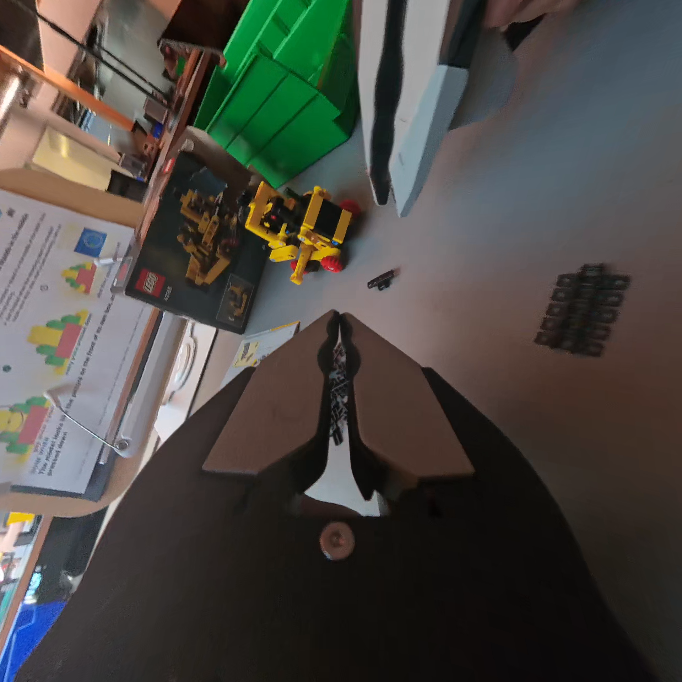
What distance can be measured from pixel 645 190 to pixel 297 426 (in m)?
0.154

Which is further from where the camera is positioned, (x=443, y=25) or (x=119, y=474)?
(x=119, y=474)

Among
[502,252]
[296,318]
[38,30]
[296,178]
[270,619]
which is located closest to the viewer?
[270,619]

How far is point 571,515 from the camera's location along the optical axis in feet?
0.321

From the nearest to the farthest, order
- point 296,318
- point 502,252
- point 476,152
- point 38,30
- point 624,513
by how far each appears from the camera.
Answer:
point 624,513, point 502,252, point 476,152, point 296,318, point 38,30

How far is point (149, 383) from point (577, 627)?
345 millimetres

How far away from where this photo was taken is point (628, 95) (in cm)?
12.2

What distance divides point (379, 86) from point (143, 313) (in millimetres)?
316

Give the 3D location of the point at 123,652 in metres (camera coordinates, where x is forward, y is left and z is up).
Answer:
(0.039, 0.029, -0.042)

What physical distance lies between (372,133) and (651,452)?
0.582 ft

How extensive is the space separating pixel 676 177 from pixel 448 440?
13.0 cm

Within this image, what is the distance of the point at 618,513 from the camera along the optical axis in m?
0.091

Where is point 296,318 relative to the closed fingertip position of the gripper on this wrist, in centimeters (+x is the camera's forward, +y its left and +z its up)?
(11.0, 4.1, 0.6)

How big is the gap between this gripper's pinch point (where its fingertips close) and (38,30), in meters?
7.039

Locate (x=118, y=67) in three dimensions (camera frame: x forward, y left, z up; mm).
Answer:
(4699, 3654, 4488)

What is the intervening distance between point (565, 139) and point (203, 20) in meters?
0.878

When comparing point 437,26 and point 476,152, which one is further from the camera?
point 476,152

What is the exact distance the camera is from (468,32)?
102mm

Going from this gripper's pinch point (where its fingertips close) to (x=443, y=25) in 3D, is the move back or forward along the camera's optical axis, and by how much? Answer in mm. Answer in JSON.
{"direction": "back", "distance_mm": 51}

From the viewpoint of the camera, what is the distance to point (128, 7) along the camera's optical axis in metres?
4.530

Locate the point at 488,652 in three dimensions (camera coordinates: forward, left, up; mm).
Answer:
(39, -20, -42)

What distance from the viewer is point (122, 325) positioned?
31.5cm

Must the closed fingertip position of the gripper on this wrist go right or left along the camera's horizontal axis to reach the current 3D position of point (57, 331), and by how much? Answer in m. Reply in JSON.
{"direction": "left", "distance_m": 0.295}

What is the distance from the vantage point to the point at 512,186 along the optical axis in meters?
0.148

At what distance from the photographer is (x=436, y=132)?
126 mm

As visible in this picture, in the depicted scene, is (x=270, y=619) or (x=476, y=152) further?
(x=476, y=152)

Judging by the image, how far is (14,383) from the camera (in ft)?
0.922
